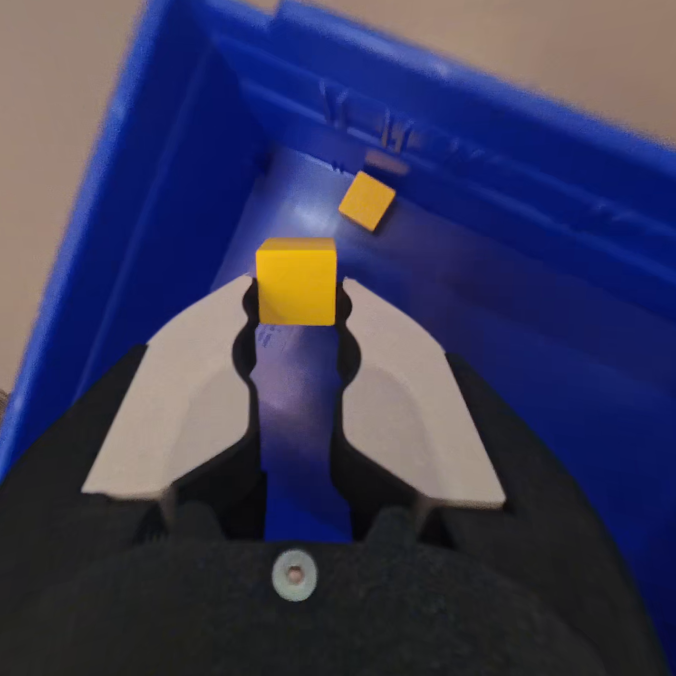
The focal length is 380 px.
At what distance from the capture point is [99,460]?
6.4 cm

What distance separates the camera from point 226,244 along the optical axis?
0.665ft

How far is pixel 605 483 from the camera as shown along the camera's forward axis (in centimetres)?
21.7

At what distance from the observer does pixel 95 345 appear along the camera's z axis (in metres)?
0.14

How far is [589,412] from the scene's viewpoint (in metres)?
0.21

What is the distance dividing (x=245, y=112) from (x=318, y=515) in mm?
215

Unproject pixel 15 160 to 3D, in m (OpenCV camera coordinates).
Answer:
(-0.197, -0.108, 0.204)

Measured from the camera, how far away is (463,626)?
0.05 meters

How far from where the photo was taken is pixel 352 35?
0.305ft

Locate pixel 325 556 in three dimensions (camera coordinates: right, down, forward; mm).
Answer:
(-2, 29, 54)

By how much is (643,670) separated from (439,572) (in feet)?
0.08

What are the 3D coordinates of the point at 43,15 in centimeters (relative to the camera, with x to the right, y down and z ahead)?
(-16.8, -18.3, 18.7)

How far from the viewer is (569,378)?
0.21 m

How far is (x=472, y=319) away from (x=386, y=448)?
14.7cm

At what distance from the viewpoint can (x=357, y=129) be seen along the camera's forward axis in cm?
14.0

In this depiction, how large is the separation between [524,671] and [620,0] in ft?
0.82
